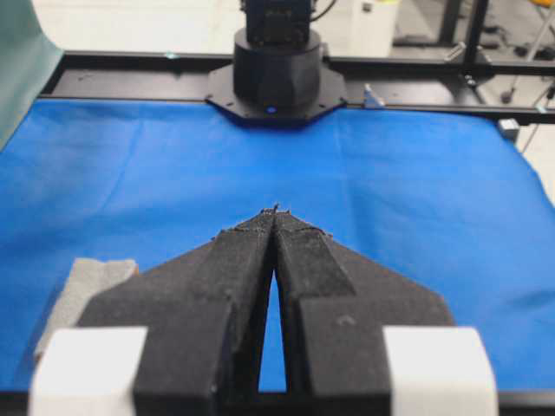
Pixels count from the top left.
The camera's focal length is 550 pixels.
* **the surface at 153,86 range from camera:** 32.1 in
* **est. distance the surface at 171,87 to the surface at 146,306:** 29.9 in
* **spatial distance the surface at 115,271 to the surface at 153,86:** 16.8 in
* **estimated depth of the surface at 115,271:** 18.1 in
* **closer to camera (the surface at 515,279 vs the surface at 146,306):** the surface at 146,306
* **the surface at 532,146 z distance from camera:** 28.1 in
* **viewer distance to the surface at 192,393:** 3.0 in
